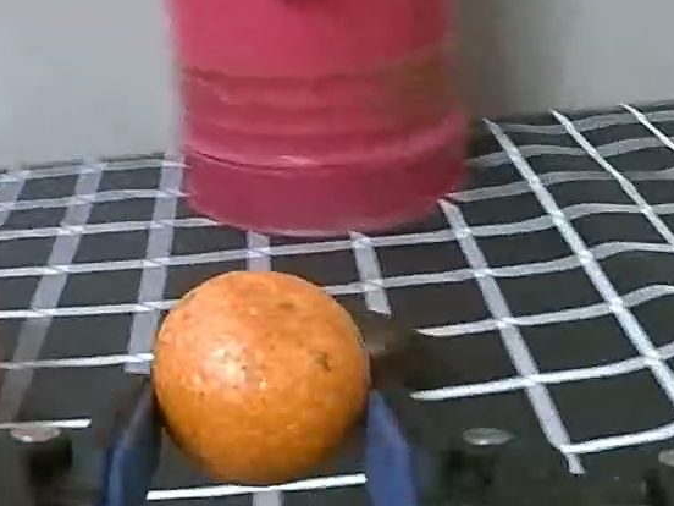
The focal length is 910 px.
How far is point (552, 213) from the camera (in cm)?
41.2
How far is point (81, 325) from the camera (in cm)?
36.1
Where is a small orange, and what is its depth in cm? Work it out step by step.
Pixel: (257, 364)
Edges: (183, 298), (333, 449)
Span in pixels = √((333 − 183)² + (449 − 298)²) = 213 px
Physical span ≈ 3.6 cm
Distance = focal length × physical span ÷ span in pixels = 910 × 3.6 ÷ 213 = 15.4 cm
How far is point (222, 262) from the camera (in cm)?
40.0
